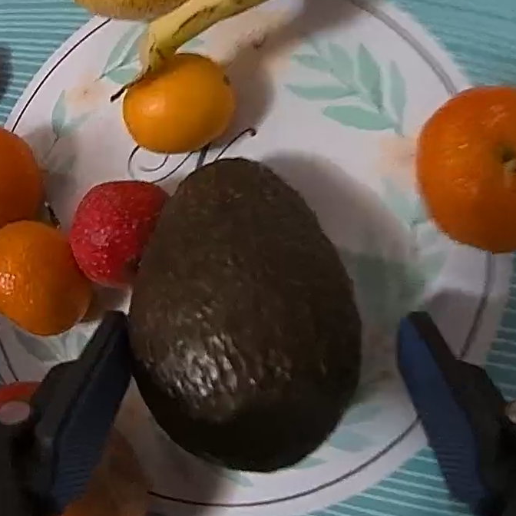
- In the picture, is the avocado seen at (x=246, y=311) further left or further right than the strawberry seen at (x=115, y=230)? Answer in JSON.
- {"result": "right"}
- Would a finger opening of 3 centimeters be too small for the avocado seen at (x=246, y=311)? Answer in JSON.
- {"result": true}
- Against the strawberry seen at (x=115, y=230), is the avocado seen at (x=246, y=311) down or up in the picture? Answer in JSON.
- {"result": "down"}
